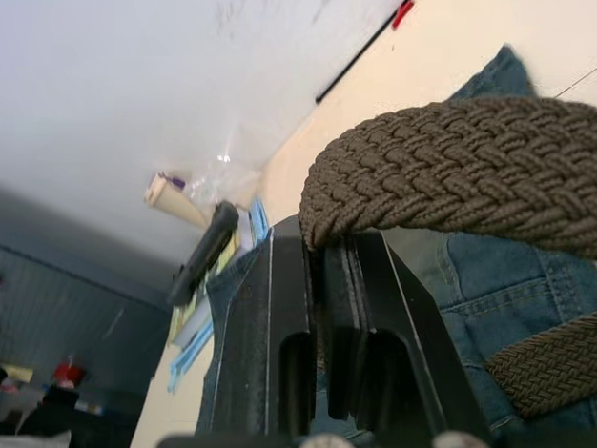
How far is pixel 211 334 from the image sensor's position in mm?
631

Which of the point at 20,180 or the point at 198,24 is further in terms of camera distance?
the point at 20,180

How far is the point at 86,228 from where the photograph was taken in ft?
3.193

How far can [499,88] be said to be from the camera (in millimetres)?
304

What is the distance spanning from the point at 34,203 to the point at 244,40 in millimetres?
705

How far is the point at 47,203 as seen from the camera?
92.5cm

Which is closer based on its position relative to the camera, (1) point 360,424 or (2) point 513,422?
(1) point 360,424

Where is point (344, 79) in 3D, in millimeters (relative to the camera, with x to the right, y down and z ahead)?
(83, -261, 669)

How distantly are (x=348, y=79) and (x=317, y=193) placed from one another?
0.633m

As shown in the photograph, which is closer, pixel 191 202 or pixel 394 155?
pixel 394 155

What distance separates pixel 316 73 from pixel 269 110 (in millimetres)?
112

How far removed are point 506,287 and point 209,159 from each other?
26.27 inches

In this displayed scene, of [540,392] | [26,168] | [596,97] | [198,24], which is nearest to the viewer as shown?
[540,392]

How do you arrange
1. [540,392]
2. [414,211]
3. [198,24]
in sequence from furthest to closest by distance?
1. [198,24]
2. [540,392]
3. [414,211]

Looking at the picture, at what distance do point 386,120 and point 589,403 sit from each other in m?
0.174

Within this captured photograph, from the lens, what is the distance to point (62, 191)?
890mm

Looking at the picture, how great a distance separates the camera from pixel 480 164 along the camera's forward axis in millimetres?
62

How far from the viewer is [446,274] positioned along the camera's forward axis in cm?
26.6

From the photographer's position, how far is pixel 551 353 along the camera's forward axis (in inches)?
6.96

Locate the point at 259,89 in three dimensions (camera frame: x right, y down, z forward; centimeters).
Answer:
(-7.1, -24.6, 67.4)

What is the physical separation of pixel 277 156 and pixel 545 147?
2.423 ft

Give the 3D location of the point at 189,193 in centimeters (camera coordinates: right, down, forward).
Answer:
(-25.2, -7.0, 85.8)

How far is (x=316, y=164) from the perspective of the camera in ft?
0.263
